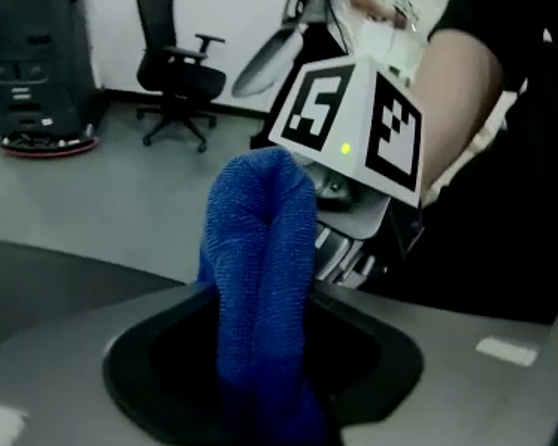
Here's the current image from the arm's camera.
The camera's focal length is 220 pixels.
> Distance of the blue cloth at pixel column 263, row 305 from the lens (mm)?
About 86 mm.
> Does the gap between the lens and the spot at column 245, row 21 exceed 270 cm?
no
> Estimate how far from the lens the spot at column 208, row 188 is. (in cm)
Estimated at 127.4 cm.
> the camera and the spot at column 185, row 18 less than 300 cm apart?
yes
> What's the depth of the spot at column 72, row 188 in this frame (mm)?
It's 896 mm away.
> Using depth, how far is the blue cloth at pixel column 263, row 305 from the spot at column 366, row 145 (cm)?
My estimate is 8.0 cm.
